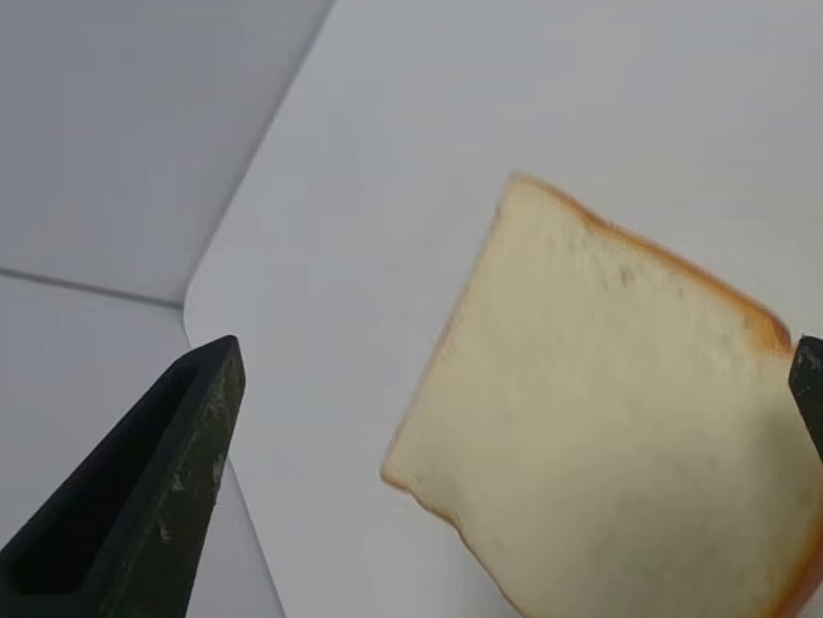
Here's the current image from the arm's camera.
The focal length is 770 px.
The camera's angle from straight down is 50°.
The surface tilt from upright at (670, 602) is 89°.
